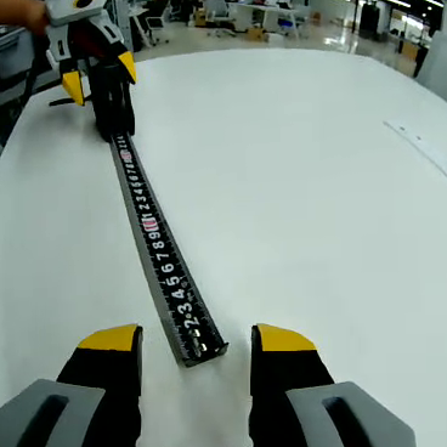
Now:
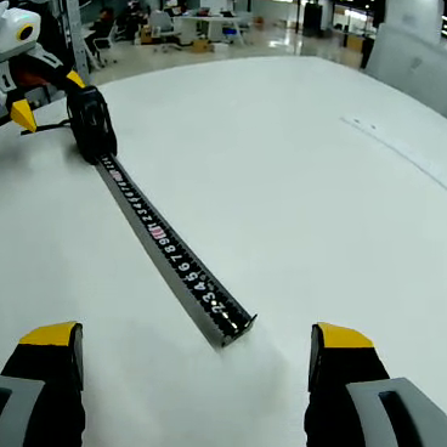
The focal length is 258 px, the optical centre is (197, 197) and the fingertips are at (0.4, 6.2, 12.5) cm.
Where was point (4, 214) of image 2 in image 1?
[16, 185]
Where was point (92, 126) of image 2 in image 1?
[110, 103]
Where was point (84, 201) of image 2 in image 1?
[91, 180]
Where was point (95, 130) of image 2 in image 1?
[112, 107]
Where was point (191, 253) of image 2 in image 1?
[179, 254]
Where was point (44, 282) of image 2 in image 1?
[35, 259]
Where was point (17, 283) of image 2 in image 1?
[11, 256]
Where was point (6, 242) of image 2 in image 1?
[10, 213]
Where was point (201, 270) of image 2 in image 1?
[184, 275]
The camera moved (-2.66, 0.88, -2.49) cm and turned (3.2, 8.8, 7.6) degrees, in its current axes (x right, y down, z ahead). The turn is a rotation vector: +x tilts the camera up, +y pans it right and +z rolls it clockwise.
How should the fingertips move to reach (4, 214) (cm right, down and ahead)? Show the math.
Same point in image 1: (16, 185)
Lens distortion: noticeable, but triangulation still works here
Corrected for the turn = (16, 185) rotated by (-3.2, -8.8, -7.6) degrees = (-50, 229)
Shift in x = -50 - 4 = -54 px
Pixels from centre = -50 - 197 = -247 px
Depth = (focal length · move right - pixels from centre · move ahead) / shift = (258 · (-2.66) - (-247) · (-2.49)) / (-54) = (-686.28 - 615.03) / (-54) = -1301.31 / (-54) = 24.1 cm
Right of the camera ≈ -22.7 cm
Down from the camera ≈ 2.0 cm
Offset = (right, down, depth) - fingertips = (-22.7, 2.0, 24.1) - (0.4, 6.2, 12.5) = (-23.1, -4.2, 11.6) cm
Between the fingers? no
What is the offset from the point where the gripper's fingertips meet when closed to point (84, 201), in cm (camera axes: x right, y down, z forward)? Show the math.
Same point in image 1: (91, 180)
Lens distortion: small
Corrected for the turn = (91, 180) rotated by (-3.2, -8.8, -7.6) degrees = (41, 212)
Shift in x = 41 - 84 = -43 px
Pixels from centre = 41 - 197 = -156 px
Depth = (focal length · move right - pixels from centre · move ahead) / shift = (258 · (-2.66) - (-156) · (-2.49)) / (-43) = (-686.28 - 388.44) / (-43) = -1074.72 / (-43) = 25.0 cm
Right of the camera ≈ -11.7 cm
Down from the camera ≈ 0.4 cm
Offset = (right, down, depth) - fingertips = (-11.7, 0.4, 25.0) - (0.4, 6.2, 12.5) = (-12.1, -5.8, 12.5) cm
Between the fingers? no
